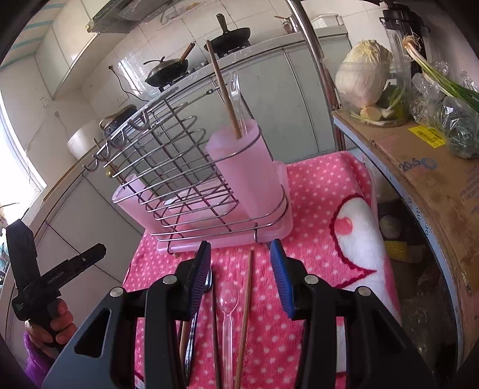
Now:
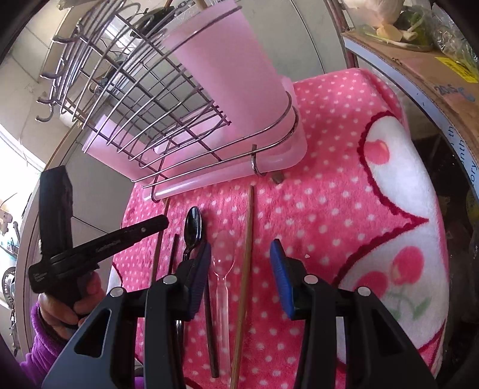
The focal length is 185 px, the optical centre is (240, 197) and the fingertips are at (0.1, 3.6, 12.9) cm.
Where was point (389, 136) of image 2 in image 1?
[354, 214]
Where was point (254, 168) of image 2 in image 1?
[255, 239]
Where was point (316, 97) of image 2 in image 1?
[304, 182]
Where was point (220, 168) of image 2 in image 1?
[228, 236]
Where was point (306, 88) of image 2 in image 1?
[296, 172]
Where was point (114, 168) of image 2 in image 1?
[136, 219]
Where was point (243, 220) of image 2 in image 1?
[244, 274]
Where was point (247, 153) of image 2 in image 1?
[250, 228]
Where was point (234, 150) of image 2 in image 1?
[242, 225]
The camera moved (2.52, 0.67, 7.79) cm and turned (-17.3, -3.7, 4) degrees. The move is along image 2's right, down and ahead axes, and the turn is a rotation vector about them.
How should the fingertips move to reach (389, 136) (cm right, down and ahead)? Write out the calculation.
Same point in image 1: (354, 214)
Lens distortion: too large to triangulate
Depth by eye ≈ 13.3 cm
Right of the camera ≈ 15.0 cm
Down from the camera ≈ -6.2 cm
From the fingertips = (right, down, depth) − fingertips = (15.0, -6.2, 13.3) − (0.1, 3.6, 12.9) = (14.9, -9.8, 0.4) cm
Would the fingertips close on that exact spot? no
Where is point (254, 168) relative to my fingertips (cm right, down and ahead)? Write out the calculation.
Same point in image 1: (255, 239)
Lens distortion: small
Corrected for the turn = (255, 239) rotated by (17.3, 3.7, -4) degrees = (268, 181)
Disparity in x = 268 − 254 = 14 px
Pixels from centre = 268 − 240 = 28 px
Depth = (focal length × move right − pixels from centre × move ahead) ÷ disparity = (185 × 2.52 − 28 × 7.79) ÷ 14 = (466.2 − 218.12) ÷ 14 = 248.08 ÷ 14 = 17.7 cm
Right of the camera = (x − centre x) × depth ÷ focal length = (254 − 240) × 17.7 ÷ 185 = 1.3 cm
Down from the camera = (y − centre y) × depth ÷ focal length = (168 − 197) × 17.7 ÷ 185 = -2.8 cm
From the fingertips = (right, down, depth) − fingertips = (1.3, -2.8, 17.7) − (0.1, 3.6, 12.9) = (1.2, -6.4, 4.8) cm
Would the fingertips close on that exact spot? no
